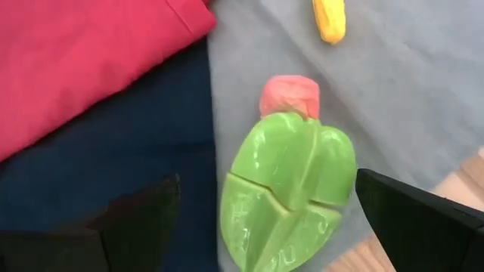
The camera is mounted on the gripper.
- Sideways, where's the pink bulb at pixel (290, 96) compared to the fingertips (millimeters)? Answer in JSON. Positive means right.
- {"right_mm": 12}
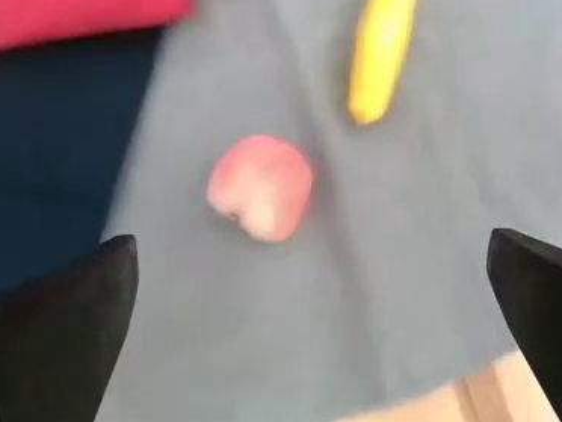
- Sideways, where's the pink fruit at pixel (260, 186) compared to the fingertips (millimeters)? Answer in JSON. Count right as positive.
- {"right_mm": -12}
